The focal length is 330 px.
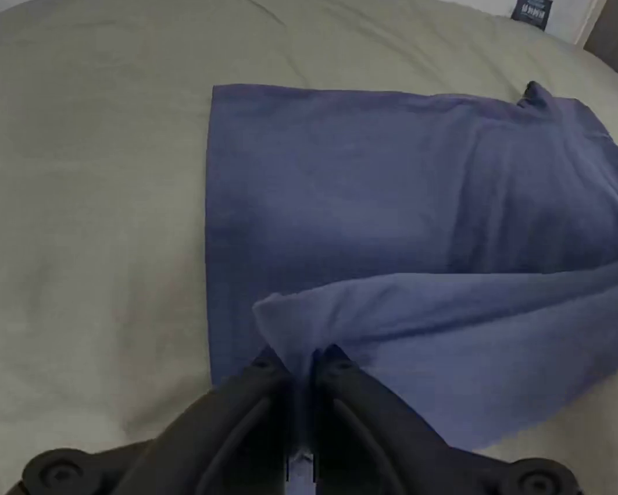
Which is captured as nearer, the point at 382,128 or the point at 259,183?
the point at 259,183

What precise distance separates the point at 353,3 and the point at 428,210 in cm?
54.6

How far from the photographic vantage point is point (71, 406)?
159mm

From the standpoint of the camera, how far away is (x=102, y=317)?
0.190 meters

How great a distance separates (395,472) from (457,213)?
0.249m

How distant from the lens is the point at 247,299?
0.210 meters

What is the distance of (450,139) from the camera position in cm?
32.0

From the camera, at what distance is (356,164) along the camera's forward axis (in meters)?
0.277

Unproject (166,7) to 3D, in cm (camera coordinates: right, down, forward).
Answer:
(-26.4, -43.3, 45.7)

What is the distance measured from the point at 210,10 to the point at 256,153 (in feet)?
1.289

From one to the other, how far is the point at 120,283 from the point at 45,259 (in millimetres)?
71

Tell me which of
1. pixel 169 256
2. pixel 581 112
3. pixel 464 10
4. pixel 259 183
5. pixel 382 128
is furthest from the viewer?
pixel 464 10

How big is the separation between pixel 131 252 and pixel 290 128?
0.177 meters

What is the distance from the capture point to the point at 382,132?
30.5 cm

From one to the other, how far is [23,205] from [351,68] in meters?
0.398

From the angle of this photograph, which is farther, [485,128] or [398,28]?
[398,28]

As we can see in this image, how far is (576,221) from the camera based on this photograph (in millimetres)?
287

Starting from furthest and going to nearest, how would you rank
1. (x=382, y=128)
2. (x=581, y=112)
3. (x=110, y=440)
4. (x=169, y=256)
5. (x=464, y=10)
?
(x=464, y=10), (x=581, y=112), (x=382, y=128), (x=169, y=256), (x=110, y=440)

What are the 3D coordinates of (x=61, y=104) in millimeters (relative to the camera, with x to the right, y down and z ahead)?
(-288, -156, 285)

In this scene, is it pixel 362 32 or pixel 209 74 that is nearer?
pixel 209 74

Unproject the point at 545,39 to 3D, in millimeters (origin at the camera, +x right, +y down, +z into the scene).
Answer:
(724, -603, 689)

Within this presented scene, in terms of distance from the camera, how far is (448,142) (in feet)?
1.039

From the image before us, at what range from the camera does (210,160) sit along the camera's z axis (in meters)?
0.263
